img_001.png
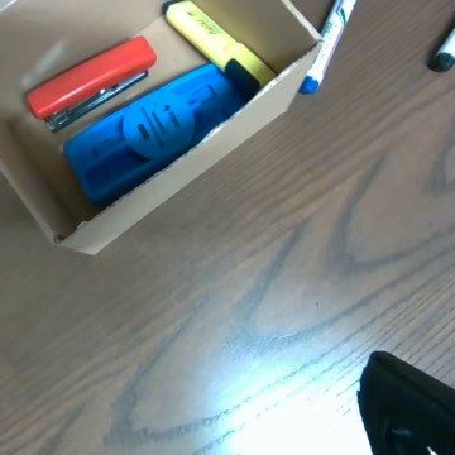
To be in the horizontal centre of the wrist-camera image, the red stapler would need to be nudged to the right.
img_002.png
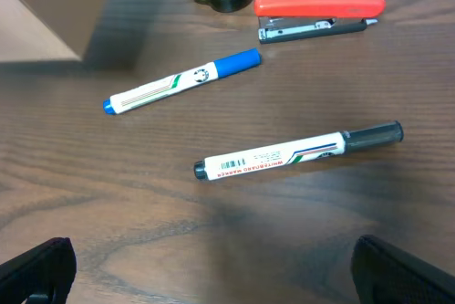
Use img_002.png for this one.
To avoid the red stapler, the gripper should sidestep left.
